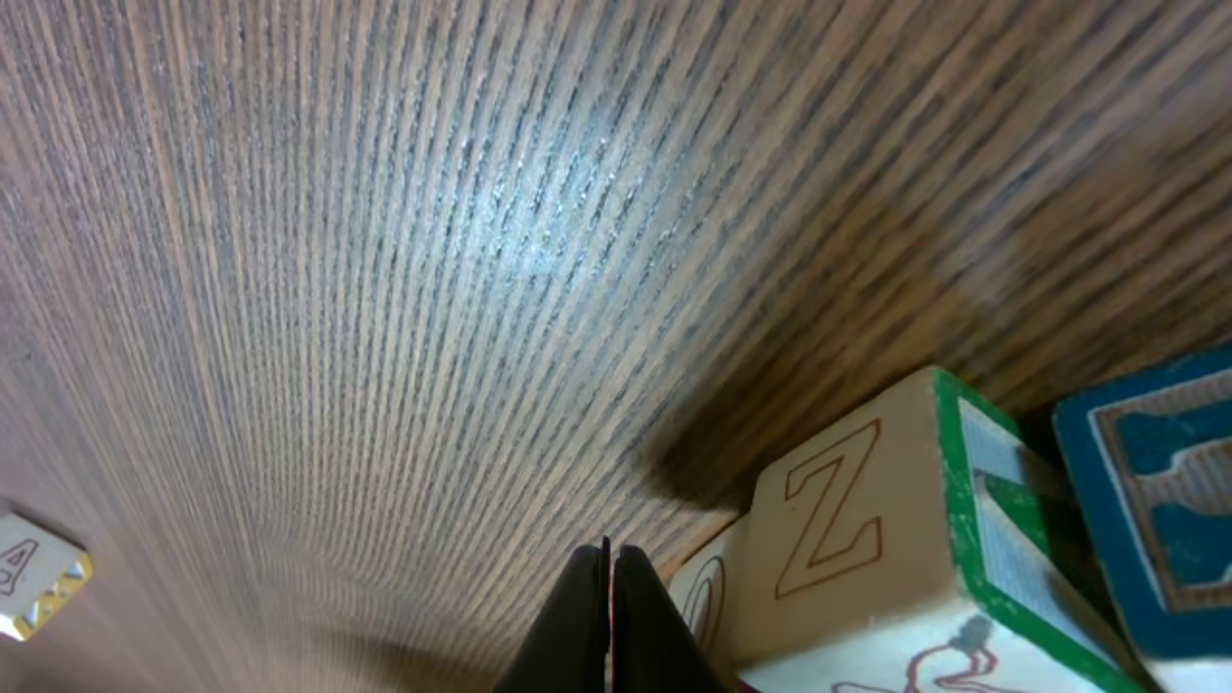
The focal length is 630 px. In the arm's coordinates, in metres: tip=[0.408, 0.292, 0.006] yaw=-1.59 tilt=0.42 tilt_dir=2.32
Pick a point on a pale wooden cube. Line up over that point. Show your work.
Pale wooden cube: pixel (45, 564)
Spot straight below the gripper: (634, 502)
Offset right in the picture ≈ -0.220 m
Offset up in the picture ≈ -0.121 m
Picture right, in the arm's axes = (cos(yaw), sin(yaw)) = (cos(-1.59), sin(-1.59)) = (-0.019, -1.000)
Picture up, in the arm's axes = (-sin(yaw), cos(yaw)) = (1.000, -0.019)
Move = offset right × picture right + offset up × picture up = -0.220 × (-0.019, -1.000) + (-0.121) × (1.000, -0.019) = (-0.117, 0.222) m
Goal = tip + move = (0.408, 0.292) + (-0.117, 0.222) = (0.291, 0.514) m
Distance to move = √((-0.117)² + 0.222²) = 0.251 m
Already lined up (within 0.02 m)? 0.251 ≥ 0.02, so no
